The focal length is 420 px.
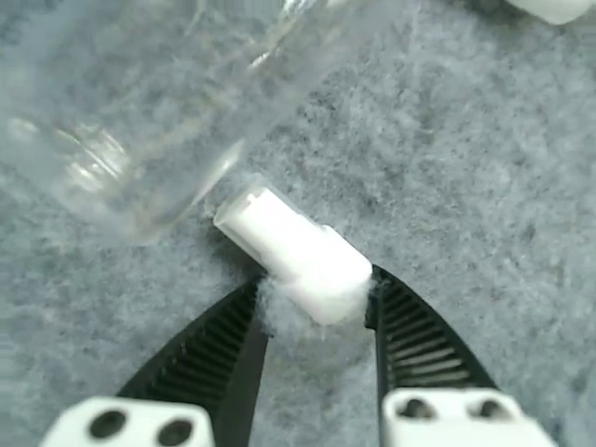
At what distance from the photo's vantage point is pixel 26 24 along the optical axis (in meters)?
0.096

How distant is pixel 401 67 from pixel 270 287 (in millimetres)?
74

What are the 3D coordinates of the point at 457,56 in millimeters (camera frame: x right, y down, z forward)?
(48, -51, 128)

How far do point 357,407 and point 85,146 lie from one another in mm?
116

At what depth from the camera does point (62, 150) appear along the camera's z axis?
10.3 cm

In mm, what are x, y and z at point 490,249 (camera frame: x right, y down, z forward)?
(66, 9, 144)

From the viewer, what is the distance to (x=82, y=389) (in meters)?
0.117

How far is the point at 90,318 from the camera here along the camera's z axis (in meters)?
0.114

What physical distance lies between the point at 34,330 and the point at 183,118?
0.221 feet

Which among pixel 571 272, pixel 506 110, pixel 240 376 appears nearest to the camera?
pixel 240 376

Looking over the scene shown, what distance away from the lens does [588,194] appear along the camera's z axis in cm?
15.2

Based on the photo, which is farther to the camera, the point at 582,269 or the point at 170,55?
the point at 582,269

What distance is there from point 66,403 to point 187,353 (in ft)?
0.158

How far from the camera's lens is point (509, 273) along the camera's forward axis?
149 millimetres

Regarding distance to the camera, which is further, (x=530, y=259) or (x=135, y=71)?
(x=530, y=259)

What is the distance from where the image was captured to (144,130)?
0.108m

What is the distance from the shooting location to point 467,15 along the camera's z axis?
0.126 meters

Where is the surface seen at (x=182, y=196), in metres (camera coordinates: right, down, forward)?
(-0.031, -0.007, 0.114)

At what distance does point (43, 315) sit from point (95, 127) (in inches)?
2.00

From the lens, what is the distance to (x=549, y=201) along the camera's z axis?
14.8 cm

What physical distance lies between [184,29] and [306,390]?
0.367 ft

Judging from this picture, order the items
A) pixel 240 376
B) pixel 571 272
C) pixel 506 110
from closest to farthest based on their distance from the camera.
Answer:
pixel 240 376, pixel 506 110, pixel 571 272
